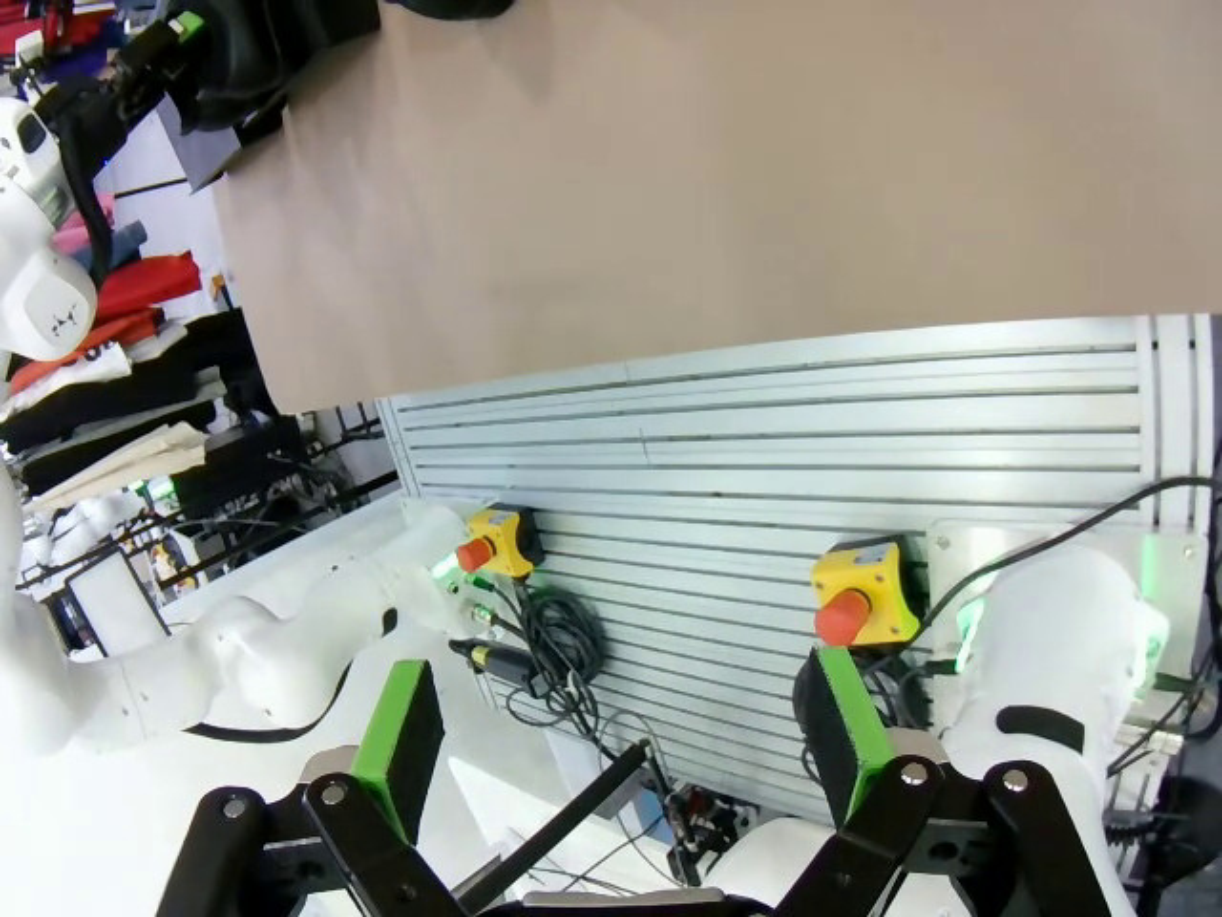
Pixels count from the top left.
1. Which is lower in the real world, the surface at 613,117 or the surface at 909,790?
the surface at 613,117
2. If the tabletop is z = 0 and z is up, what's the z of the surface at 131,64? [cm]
22.6 cm
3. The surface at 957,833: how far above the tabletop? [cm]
31.6 cm
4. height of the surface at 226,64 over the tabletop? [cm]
13.5 cm
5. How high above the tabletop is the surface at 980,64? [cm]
0.0 cm
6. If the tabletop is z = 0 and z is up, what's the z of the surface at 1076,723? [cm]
5.7 cm
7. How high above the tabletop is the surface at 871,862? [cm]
33.3 cm
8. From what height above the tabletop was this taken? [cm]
38.5 cm
